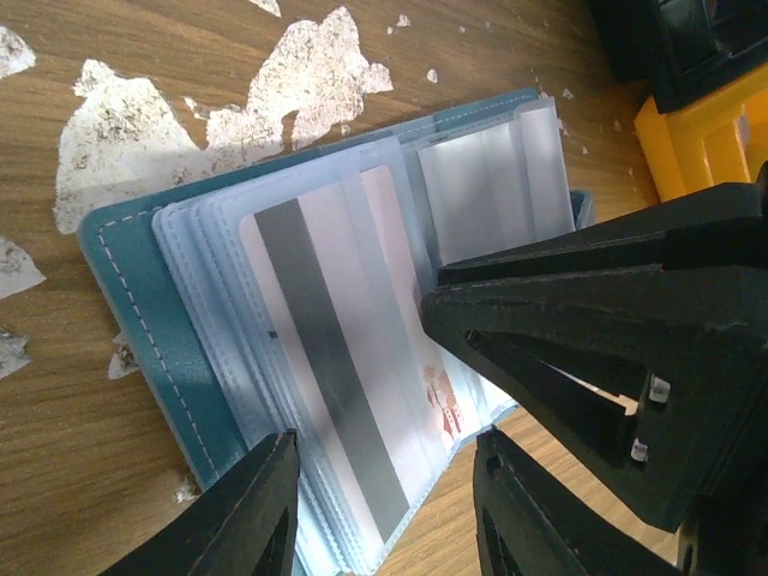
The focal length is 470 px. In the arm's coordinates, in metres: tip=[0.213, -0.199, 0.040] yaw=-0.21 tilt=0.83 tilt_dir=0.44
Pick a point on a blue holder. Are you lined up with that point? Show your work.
Blue holder: at (126, 300)
Where the gripper would land, going straight down: (338, 444)
Offset right in the image ≈ -0.042 m
Offset up in the image ≈ 0.033 m
Image right, in the arm's axes = (cos(yaw), sin(yaw)) = (cos(-0.21), sin(-0.21)) = (0.978, -0.208)
Image up, in the arm's axes = (-sin(yaw), cos(yaw)) = (0.208, 0.978)
Move = offset right × image right + offset up × image up = -0.042 × (0.978, -0.208) + 0.033 × (0.208, 0.978) = (-0.034, 0.041) m
Goal = tip + move = (0.213, -0.199) + (-0.034, 0.041) = (0.179, -0.158) m
Distance to move = √((-0.034)² + 0.041²) = 0.053 m
Lined up (within 0.02 m)? 0.053 ≥ 0.02, so no
